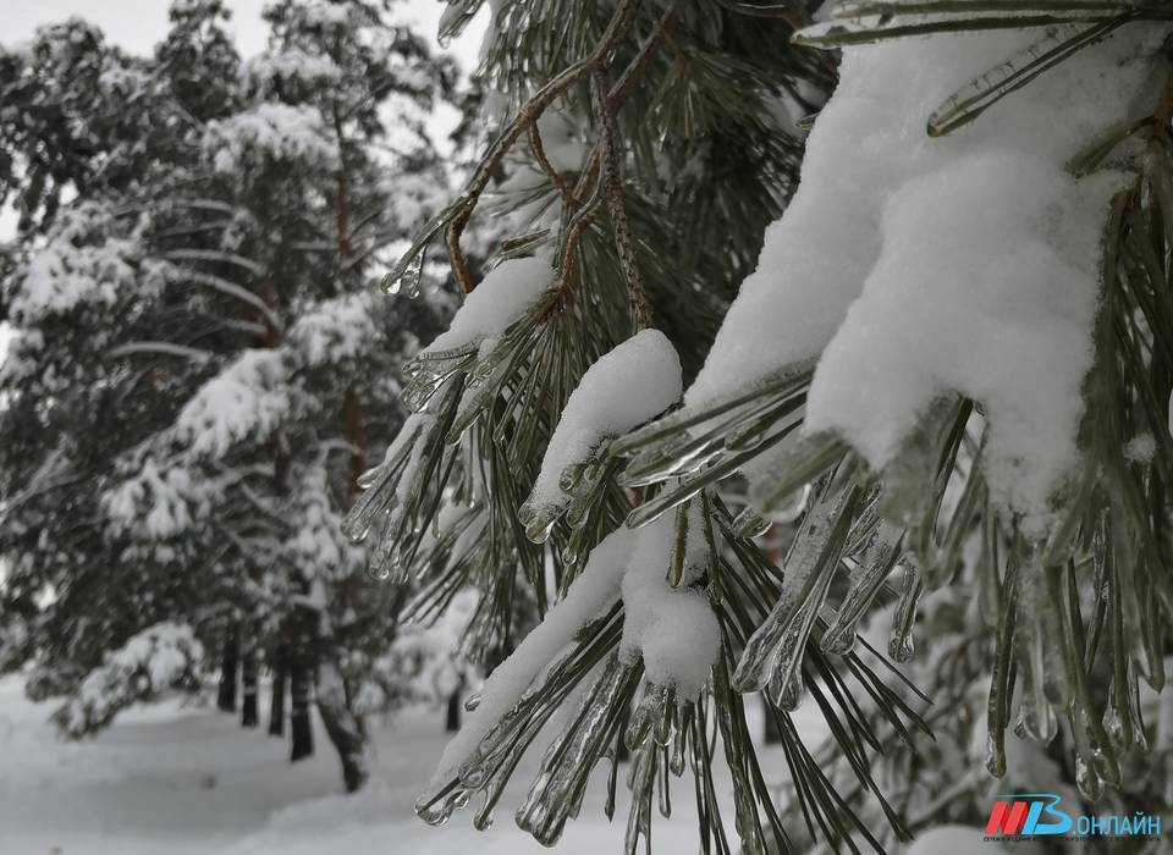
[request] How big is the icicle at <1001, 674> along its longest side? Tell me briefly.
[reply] Best guess, 1.9 inches.
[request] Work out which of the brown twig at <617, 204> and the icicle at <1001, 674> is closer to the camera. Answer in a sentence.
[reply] I'd say the icicle.
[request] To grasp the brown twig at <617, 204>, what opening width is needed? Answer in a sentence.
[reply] My estimate is 0.2 inches.
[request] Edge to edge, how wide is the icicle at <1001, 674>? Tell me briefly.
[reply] Maybe 0.2 inches.
